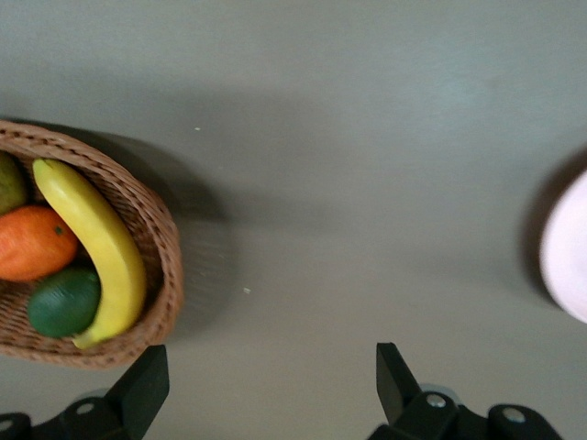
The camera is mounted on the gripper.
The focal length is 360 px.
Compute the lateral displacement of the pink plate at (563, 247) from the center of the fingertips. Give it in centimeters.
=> 26.3 centimeters right
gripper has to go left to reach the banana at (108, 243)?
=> yep
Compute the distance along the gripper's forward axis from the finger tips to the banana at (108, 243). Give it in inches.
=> 6.6 inches
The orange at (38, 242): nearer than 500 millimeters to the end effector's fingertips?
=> yep
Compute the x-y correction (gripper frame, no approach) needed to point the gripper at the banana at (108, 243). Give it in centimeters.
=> 16.1 centimeters left, 2.0 centimeters up
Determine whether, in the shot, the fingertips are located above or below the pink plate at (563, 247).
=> below
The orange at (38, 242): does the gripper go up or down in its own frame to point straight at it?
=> up
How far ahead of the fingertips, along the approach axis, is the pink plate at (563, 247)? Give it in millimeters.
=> 166 millimeters
